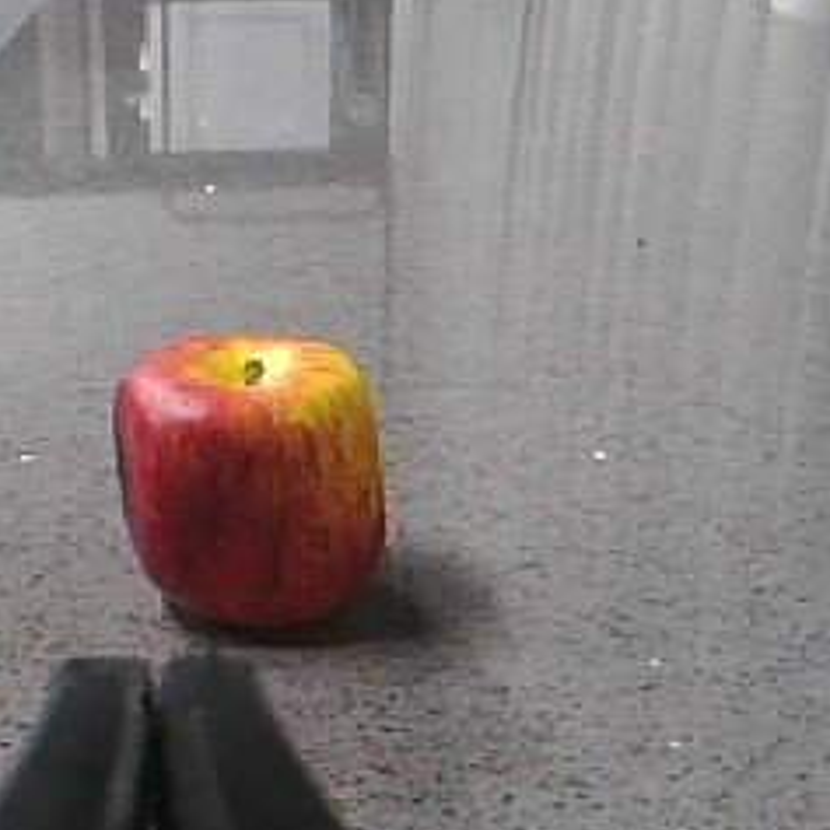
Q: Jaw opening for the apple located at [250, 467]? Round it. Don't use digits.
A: Six centimetres.
